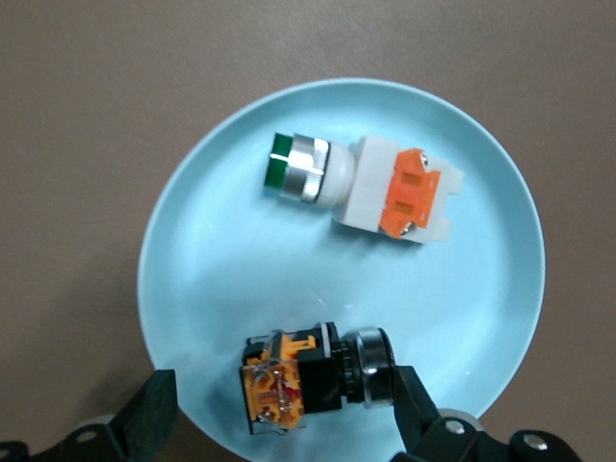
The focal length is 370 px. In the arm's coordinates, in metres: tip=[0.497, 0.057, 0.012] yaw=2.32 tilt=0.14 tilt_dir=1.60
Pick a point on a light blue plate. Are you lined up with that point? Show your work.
Light blue plate: pixel (241, 264)
Where the gripper would land: (288, 376)
Offset right in the picture: about -0.021 m
Offset up in the picture: about 0.047 m
Picture right, in the arm's axes = (cos(yaw), sin(yaw)) = (cos(2.32), sin(2.32)) = (-0.681, 0.732)
Picture up, in the arm's axes = (-sin(yaw), cos(yaw)) = (-0.732, -0.681)
Move = offset right * picture right + offset up * picture up = -0.021 * (-0.681, 0.732) + 0.047 * (-0.732, -0.681) = (-0.020, -0.047) m
New position = tip + move = (0.497, 0.057) + (-0.020, -0.047) = (0.477, 0.010) m
Distance to move = sqrt((-0.020)^2 + (-0.047)^2) = 0.051 m
Lined up (within 0.02 m)? 0.051 >= 0.02, so no
